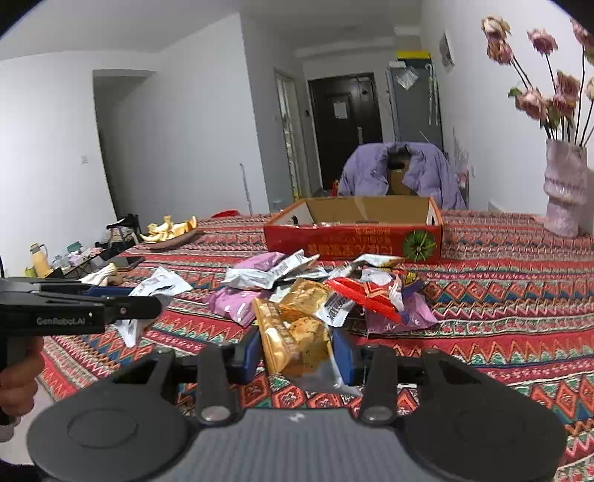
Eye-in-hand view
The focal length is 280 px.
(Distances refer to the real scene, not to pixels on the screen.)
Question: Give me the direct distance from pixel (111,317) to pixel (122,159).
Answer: 4500 millimetres

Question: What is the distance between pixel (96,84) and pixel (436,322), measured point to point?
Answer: 4669 millimetres

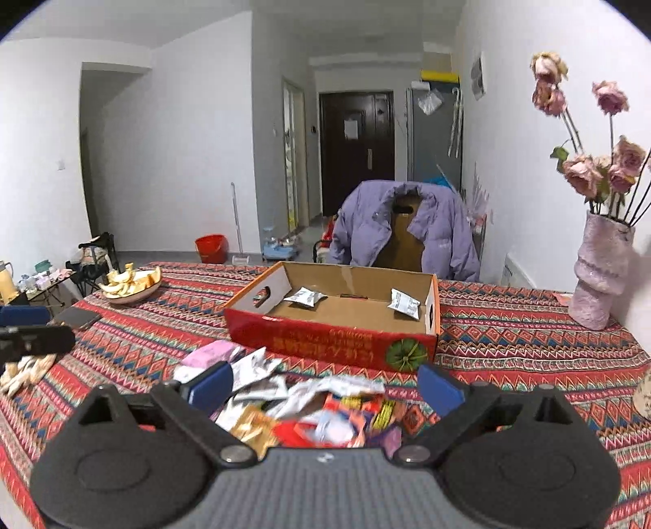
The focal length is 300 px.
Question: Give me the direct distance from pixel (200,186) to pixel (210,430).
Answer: 3322 millimetres

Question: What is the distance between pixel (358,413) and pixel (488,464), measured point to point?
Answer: 252 millimetres

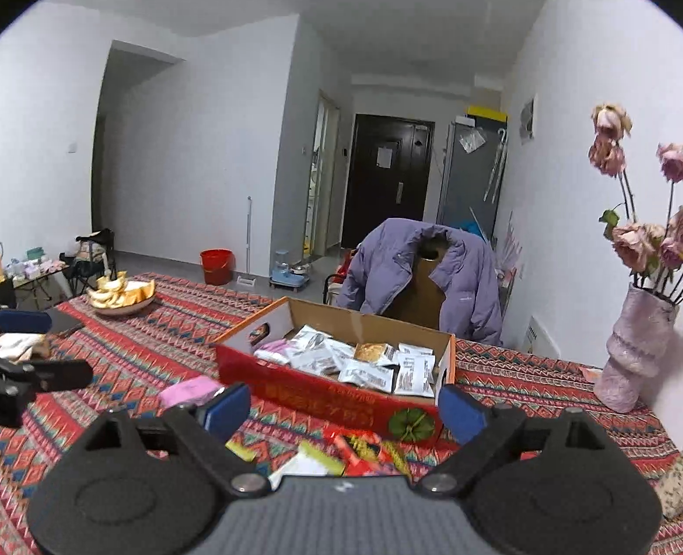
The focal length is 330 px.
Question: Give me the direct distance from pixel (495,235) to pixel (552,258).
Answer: 1506 millimetres

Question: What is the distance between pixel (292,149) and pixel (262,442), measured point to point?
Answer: 3046 millimetres

